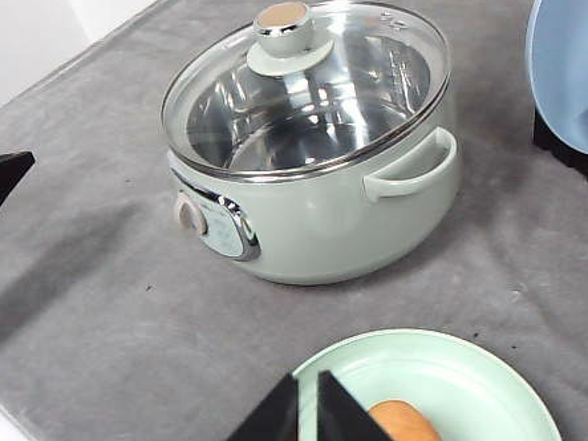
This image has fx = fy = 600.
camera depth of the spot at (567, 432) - 38cm.
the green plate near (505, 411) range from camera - 39cm.
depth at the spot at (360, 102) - 57cm.
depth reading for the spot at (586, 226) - 50cm.
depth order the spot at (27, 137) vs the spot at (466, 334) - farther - The spot at (27, 137).
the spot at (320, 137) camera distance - 57cm.
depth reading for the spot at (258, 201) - 43cm.
